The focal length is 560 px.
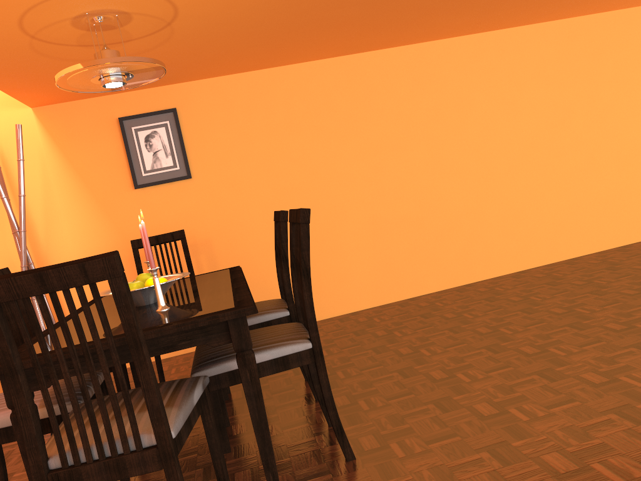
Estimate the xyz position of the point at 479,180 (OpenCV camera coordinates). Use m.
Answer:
(1.13, -0.42, 3.94)

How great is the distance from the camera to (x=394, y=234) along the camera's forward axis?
12.6 feet

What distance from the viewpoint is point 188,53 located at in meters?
2.97

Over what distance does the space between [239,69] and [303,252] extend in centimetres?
219

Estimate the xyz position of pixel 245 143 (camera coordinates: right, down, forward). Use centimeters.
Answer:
(-50, -63, 364)

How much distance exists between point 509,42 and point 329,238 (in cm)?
190

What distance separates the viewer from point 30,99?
3.23 metres

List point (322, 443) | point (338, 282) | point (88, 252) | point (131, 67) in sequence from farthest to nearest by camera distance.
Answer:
point (338, 282) → point (88, 252) → point (131, 67) → point (322, 443)

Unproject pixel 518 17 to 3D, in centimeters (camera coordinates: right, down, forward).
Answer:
(132, -148, 369)

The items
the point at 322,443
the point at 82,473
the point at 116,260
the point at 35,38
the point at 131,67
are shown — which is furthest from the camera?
the point at 35,38

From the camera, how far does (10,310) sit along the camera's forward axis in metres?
2.22

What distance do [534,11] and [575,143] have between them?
1010mm

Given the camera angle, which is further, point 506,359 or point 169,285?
point 506,359

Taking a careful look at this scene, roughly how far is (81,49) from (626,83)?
3717 mm

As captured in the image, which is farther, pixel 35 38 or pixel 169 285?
pixel 35 38

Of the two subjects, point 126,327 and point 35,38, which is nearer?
point 126,327

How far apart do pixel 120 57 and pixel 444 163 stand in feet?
7.96

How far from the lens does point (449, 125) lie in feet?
12.7

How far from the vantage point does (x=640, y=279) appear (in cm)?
314

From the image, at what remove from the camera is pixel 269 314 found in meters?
2.25

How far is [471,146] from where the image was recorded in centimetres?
392

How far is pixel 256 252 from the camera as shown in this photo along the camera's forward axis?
369 cm

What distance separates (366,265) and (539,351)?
5.34 feet
